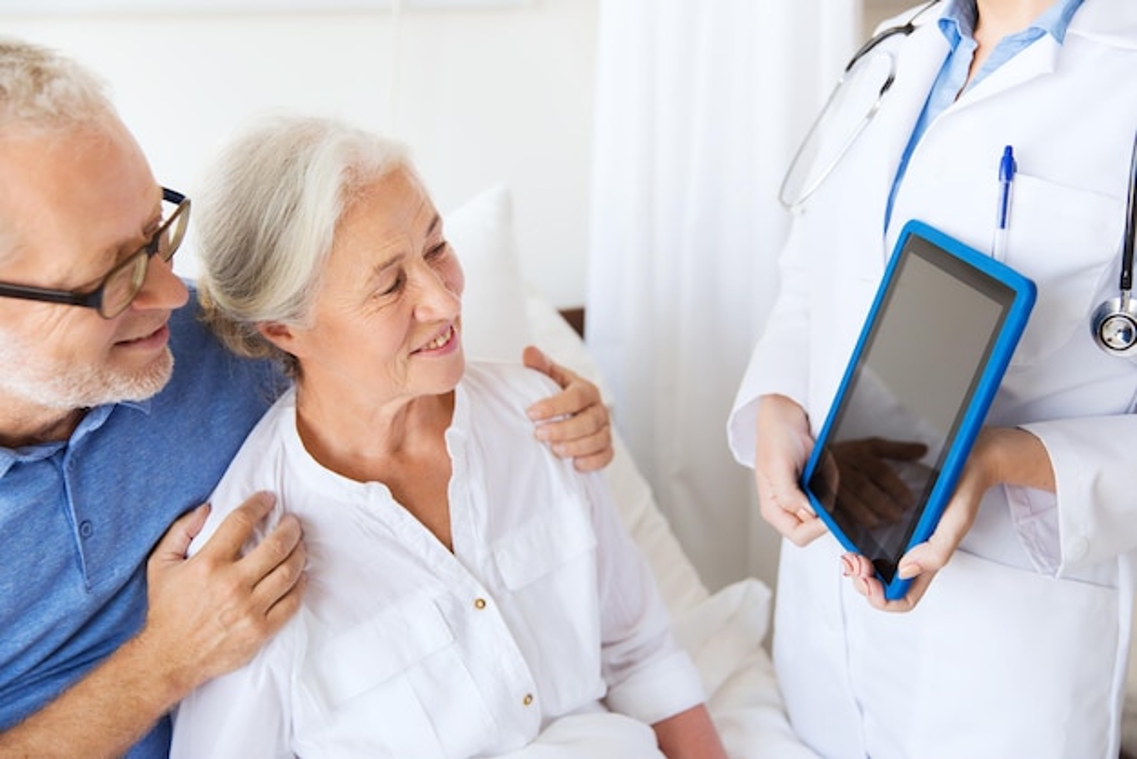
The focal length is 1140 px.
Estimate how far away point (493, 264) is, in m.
1.69
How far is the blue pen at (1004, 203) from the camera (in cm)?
104.1
